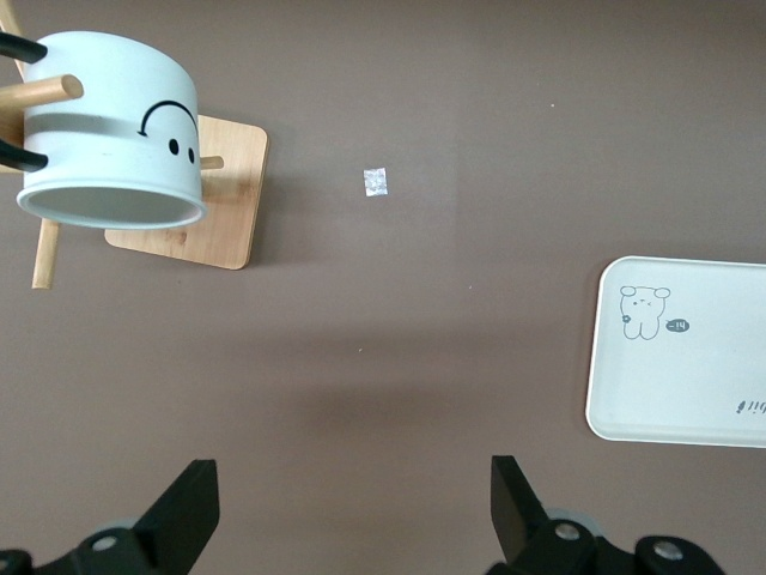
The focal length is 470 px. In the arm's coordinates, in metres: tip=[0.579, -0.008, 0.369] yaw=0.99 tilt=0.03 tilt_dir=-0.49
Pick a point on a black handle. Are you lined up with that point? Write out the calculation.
Black handle: pixel (28, 47)
Where the gripper would land: (377, 309)
Error right in the picture ≈ -0.162 m
Error up in the picture ≈ 0.177 m
Picture right, in the arm's axes = (cos(yaw), sin(yaw)) = (cos(0.99), sin(0.99)) = (0.549, 0.836)
Picture up, in the arm's axes = (-sin(yaw), cos(yaw)) = (-0.836, 0.549)
Move = error right * picture right + error up * picture up = -0.162 * (0.549, 0.836) + 0.177 * (-0.836, 0.549) = (-0.237, -0.038) m
New position = tip + move = (0.579, -0.008) + (-0.237, -0.038) = (0.342, -0.046) m
Length of the move = sqrt((-0.237)^2 + (-0.038)^2) = 0.240 m
Lined up (within 0.02 m)? 0.240 >= 0.02, so no
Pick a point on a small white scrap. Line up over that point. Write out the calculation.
Small white scrap: pixel (376, 186)
Where the gripper would land: (377, 309)
Error right in the picture ≈ 0.002 m
Error up in the picture ≈ 0.139 m
Picture right, in the arm's axes = (cos(yaw), sin(yaw)) = (cos(0.99), sin(0.99)) = (0.549, 0.836)
Picture up, in the arm's axes = (-sin(yaw), cos(yaw)) = (-0.836, 0.549)
Move = error right * picture right + error up * picture up = 0.002 * (0.549, 0.836) + 0.139 * (-0.836, 0.549) = (-0.115, 0.078) m
New position = tip + move = (0.579, -0.008) + (-0.115, 0.078) = (0.464, 0.070) m
Length of the move = sqrt((-0.115)^2 + 0.078^2) = 0.139 m
Lined up before the move (within 0.02 m)? 0.139 >= 0.02, so no
